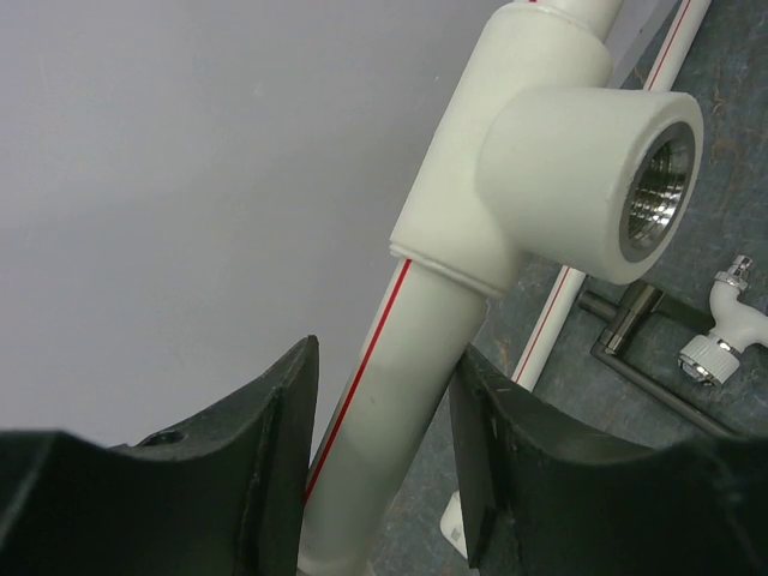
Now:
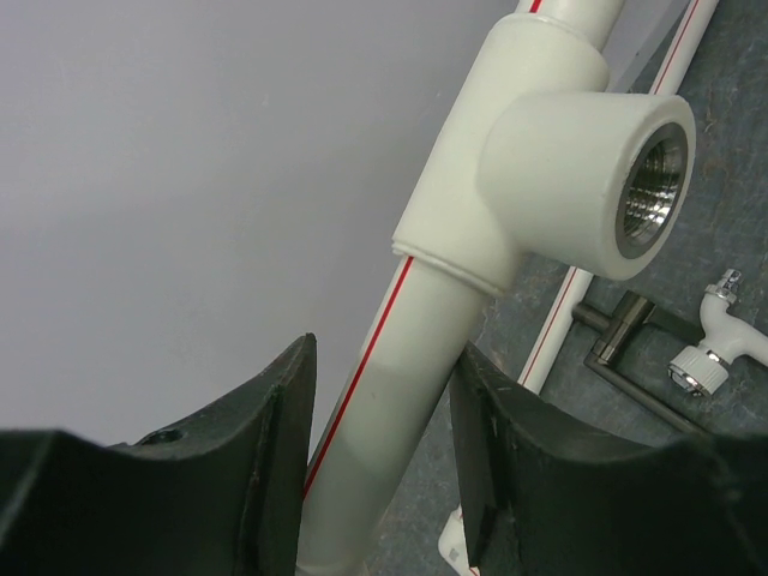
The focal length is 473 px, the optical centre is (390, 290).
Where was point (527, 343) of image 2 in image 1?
[531, 332]
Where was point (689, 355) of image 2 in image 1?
[699, 345]
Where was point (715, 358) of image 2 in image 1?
[726, 347]
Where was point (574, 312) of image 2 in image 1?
[578, 299]
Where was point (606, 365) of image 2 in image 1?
[613, 354]
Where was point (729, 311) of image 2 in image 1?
[739, 298]
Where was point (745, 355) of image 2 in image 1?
[757, 344]
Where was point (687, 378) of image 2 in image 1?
[697, 368]
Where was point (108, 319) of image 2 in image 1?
[103, 322]
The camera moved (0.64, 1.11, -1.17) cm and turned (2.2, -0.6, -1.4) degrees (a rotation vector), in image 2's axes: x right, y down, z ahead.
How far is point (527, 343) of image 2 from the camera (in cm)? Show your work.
Same point in image 1: (531, 332)
Lens distortion: small
With the camera's turn undone = (531, 332) rotated by (-2.2, 0.6, 1.4) degrees = (536, 354)
Parallax in y = 354 - 343 = 11 px
Pixels from centre = 354 - 290 = 64 px
Depth = (focal length * move down - pixels from centre * move ahead) / parallax = (473 * 1.11 - 64 * (-1.17)) / 11 = (525.03 - (-74.88)) / 11 = 599.91 / 11 = 54.5 cm
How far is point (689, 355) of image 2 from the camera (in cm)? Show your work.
Same point in image 1: (699, 345)
Lens distortion: small
With the camera's turn undone = (699, 345) rotated by (-2.2, 0.6, 1.4) degrees = (706, 372)
Parallax in x = 706 - 689 = 17 px
Pixels from centre = 706 - 390 = 316 px
Depth = (focal length * move right - pixels from centre * move ahead) / parallax = (473 * 0.64 - 316 * (-1.17)) / 17 = (302.72 - (-369.72)) / 17 = 672.44 / 17 = 39.6 cm
